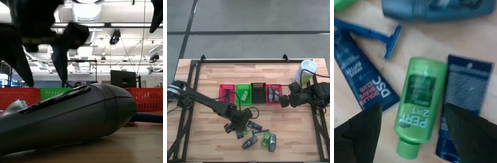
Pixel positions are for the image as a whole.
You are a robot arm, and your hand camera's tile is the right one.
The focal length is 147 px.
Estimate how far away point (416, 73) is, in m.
0.140
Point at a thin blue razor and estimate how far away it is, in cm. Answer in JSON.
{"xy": [365, 33], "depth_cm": 16.3}
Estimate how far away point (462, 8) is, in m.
0.133
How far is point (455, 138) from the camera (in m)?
0.090
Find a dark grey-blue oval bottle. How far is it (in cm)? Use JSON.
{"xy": [438, 8], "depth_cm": 13.1}
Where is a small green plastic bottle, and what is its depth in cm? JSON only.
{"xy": [417, 103], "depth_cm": 13.7}
